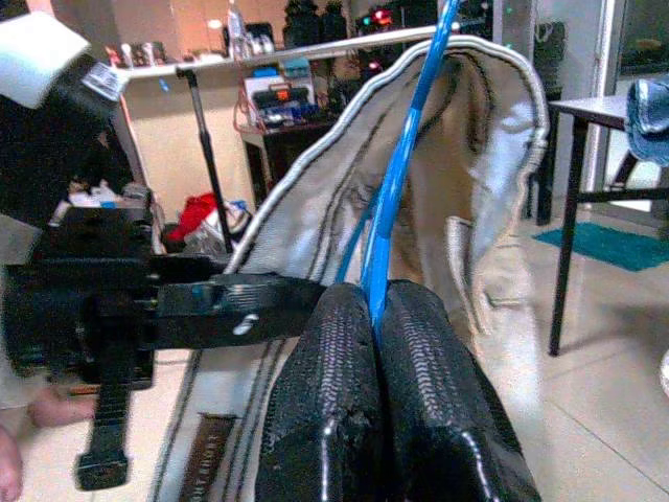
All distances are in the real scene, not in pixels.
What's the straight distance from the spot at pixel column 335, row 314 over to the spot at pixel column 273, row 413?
2.0cm
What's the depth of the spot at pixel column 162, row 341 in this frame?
14.0cm
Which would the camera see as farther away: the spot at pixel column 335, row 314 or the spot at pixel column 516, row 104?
the spot at pixel column 516, row 104
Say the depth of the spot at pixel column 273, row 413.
6.1cm
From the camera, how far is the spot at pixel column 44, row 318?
12.7cm
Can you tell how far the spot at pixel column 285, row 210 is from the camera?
13.9cm
